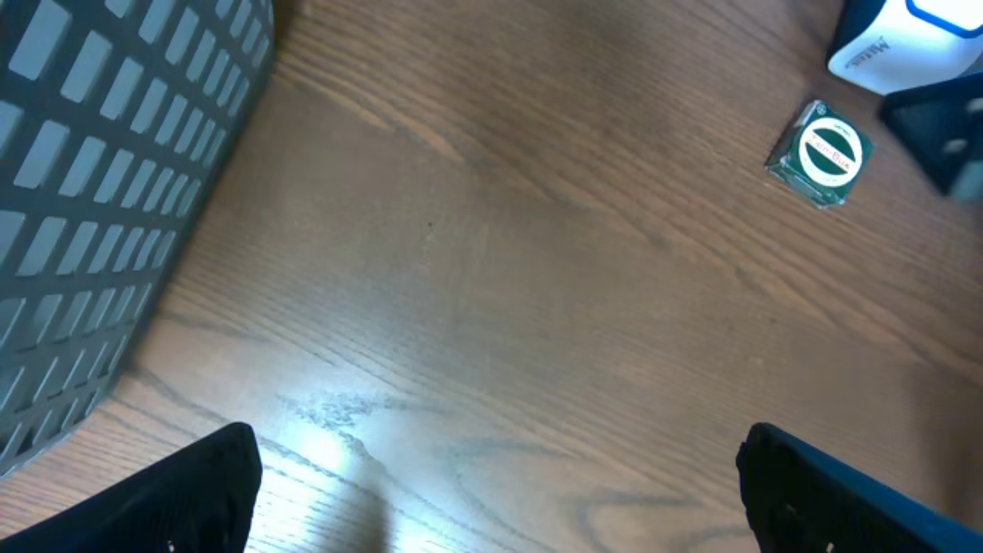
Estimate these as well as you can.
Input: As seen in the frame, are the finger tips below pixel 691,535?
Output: No.
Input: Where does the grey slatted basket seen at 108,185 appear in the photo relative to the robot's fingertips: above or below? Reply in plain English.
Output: The grey slatted basket seen at 108,185 appears above the robot's fingertips in the photo.
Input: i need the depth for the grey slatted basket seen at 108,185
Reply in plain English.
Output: Its depth is about 22.9 centimetres.
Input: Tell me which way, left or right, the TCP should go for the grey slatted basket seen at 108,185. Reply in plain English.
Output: Left.
